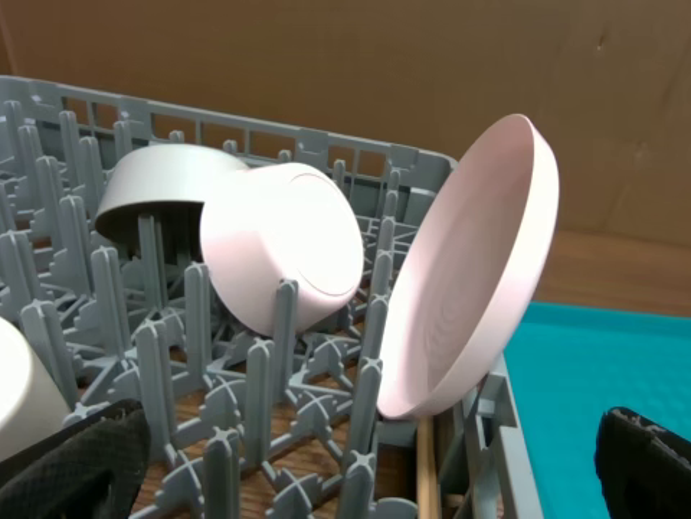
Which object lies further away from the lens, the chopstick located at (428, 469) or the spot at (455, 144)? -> The spot at (455, 144).
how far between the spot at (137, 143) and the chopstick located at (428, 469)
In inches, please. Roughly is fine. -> Approximately 17 inches.
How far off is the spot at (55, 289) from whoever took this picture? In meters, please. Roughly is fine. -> Approximately 0.35 meters.
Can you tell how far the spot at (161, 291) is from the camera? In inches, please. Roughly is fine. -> Approximately 14 inches.
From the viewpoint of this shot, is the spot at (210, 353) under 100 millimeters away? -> Nope.
